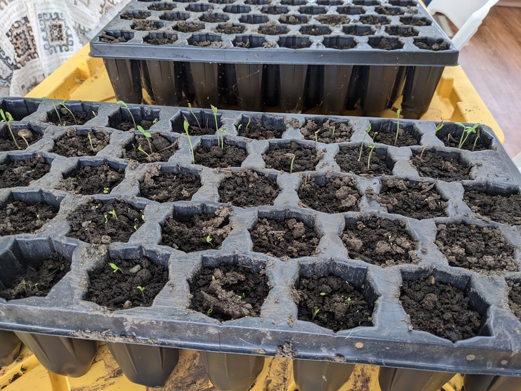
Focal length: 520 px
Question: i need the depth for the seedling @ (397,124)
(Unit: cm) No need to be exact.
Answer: 36 cm

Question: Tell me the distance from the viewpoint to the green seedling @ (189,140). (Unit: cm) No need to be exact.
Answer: 34 cm

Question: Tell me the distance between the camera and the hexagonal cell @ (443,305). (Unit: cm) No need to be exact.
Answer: 26 cm

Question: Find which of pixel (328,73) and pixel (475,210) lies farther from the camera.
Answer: pixel (328,73)

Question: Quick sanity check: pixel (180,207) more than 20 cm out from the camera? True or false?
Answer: true

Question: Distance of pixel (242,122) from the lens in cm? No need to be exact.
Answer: 37 cm

